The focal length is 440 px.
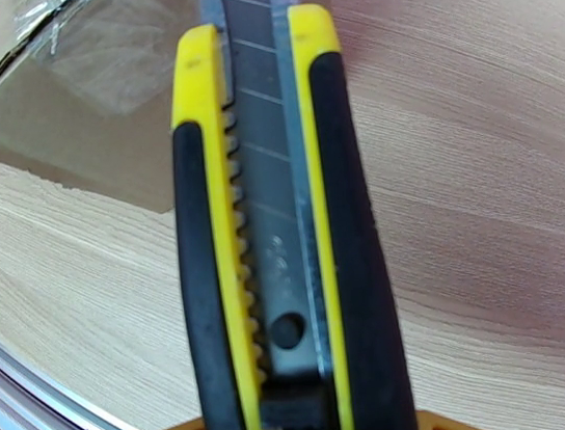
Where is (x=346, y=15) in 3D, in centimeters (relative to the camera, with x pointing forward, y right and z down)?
(25.3, 3.9, -12.6)

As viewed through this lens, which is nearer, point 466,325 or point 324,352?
point 324,352

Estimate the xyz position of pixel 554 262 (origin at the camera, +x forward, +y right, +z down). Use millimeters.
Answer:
(214, 155, 27)

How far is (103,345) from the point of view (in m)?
0.253

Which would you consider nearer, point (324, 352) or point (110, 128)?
point (324, 352)

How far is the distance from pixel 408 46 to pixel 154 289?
0.695ft

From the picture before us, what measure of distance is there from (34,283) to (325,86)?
28.1cm

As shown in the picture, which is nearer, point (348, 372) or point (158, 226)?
point (348, 372)

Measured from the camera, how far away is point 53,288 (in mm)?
264

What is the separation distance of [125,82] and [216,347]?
9.9 cm

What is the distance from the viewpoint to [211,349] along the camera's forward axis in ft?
0.202

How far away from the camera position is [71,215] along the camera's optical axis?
0.880ft

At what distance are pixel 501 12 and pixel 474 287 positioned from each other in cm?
17.8

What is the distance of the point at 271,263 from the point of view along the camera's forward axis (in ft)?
0.218

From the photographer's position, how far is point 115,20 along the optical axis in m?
0.102

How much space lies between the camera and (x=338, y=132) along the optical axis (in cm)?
6.4

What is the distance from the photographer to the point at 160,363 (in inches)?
9.65

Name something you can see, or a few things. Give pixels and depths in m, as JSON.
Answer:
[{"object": "yellow-and-black utility knife", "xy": [269, 232], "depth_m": 0.067}]
